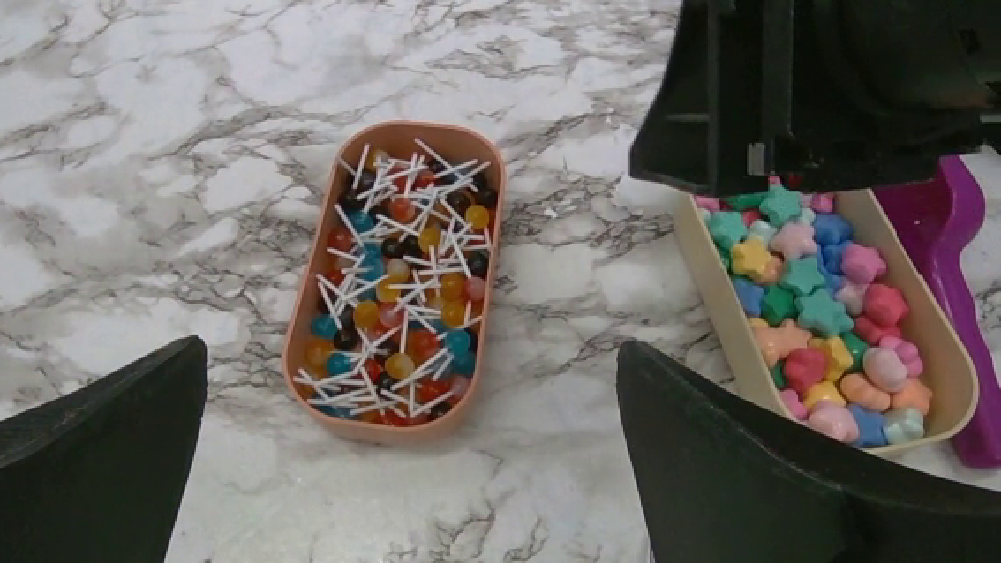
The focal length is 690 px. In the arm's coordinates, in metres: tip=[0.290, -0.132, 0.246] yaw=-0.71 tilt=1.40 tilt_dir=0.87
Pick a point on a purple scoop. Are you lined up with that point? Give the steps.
Purple scoop: pixel (936, 216)
Where the gripper would land, going straight down: (444, 537)
Gap right in the picture ≈ 0.271 m
Gap up in the picture ≈ 0.154 m
Picture right, in the arm's axes = (cos(yaw), sin(yaw)) = (cos(-0.71), sin(-0.71)) = (0.758, -0.652)
Picture up, in the arm's axes = (-sin(yaw), cos(yaw)) = (0.652, 0.758)
Move = gap right × picture right + gap up × picture up = 0.271 × (0.758, -0.652) + 0.154 × (0.652, 0.758) = (0.306, -0.060) m
Goal = tip + move = (0.290, -0.132) + (0.306, -0.060) = (0.596, -0.192) m
Distance to move = √(0.306² + (-0.060)²) = 0.312 m
Lined up (within 0.02 m)? 0.312 ≥ 0.02, so no
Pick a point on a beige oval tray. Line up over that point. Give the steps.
Beige oval tray: pixel (948, 367)
Where the gripper would land, going straight down: (444, 537)
Gap right in the picture ≈ 0.265 m
Gap up in the picture ≈ 0.076 m
Picture right, in the arm's axes = (cos(yaw), sin(yaw)) = (cos(-0.71), sin(-0.71)) = (0.758, -0.652)
Picture up, in the arm's axes = (-sin(yaw), cos(yaw)) = (0.652, 0.758)
Move = gap right × picture right + gap up × picture up = 0.265 × (0.758, -0.652) + 0.076 × (0.652, 0.758) = (0.250, -0.115) m
Goal = tip + move = (0.290, -0.132) + (0.250, -0.115) = (0.540, -0.247) m
Distance to move = √(0.250² + (-0.115)²) = 0.275 m
Already lined up (within 0.02 m)? 0.275 ≥ 0.02, so no
